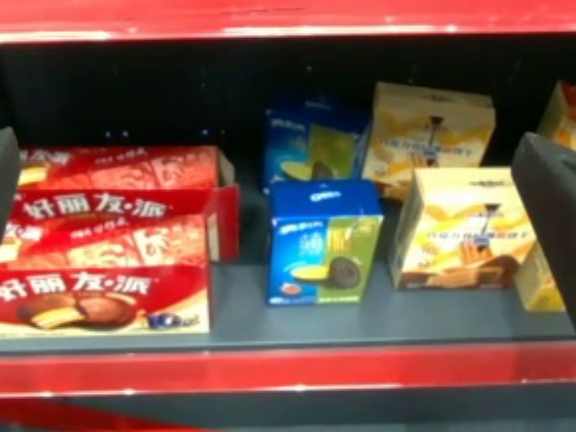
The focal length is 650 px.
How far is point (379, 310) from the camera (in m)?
0.659
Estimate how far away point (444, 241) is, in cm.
61.4
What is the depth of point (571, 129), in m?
0.595
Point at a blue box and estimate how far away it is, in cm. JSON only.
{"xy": [328, 212], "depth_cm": 57.0}
